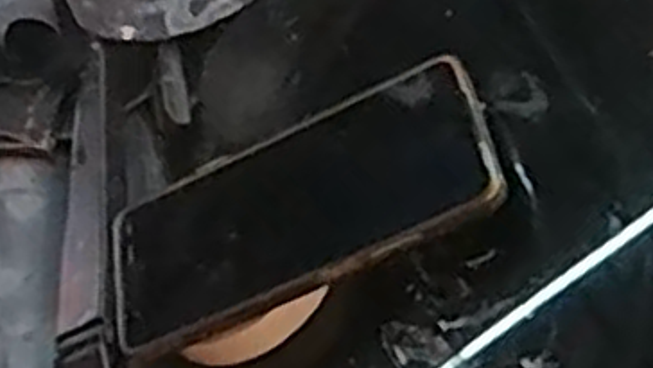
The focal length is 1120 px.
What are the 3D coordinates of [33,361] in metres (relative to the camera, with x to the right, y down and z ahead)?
(-0.124, 0.075, 0.470)

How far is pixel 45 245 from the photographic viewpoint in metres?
0.521

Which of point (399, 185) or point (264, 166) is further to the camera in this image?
point (264, 166)

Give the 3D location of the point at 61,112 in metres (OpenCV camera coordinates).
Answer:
(-0.138, -0.037, 0.580)

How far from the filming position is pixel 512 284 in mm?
409

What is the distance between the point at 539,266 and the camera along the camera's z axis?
407 millimetres

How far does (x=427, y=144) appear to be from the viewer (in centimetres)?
42.9

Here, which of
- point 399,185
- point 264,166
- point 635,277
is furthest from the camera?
point 264,166

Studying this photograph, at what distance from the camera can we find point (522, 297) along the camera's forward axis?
1.327 feet

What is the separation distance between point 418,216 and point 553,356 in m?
0.071

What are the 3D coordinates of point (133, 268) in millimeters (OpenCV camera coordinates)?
(-81, 35, 465)

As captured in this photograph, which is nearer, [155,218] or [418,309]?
[418,309]

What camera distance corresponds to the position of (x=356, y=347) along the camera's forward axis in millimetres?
433

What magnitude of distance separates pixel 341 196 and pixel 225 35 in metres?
0.186

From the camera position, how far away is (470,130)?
427 mm

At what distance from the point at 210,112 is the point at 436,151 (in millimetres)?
169

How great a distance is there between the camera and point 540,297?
40.0 centimetres

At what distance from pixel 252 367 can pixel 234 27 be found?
21.1 cm

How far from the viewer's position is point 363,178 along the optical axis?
1.426 feet

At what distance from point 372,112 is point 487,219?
6.6 cm

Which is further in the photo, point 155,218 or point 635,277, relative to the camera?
point 155,218

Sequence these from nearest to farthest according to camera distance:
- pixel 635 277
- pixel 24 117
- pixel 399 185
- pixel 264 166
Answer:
pixel 635 277 → pixel 399 185 → pixel 264 166 → pixel 24 117

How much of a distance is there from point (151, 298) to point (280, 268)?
0.059 metres
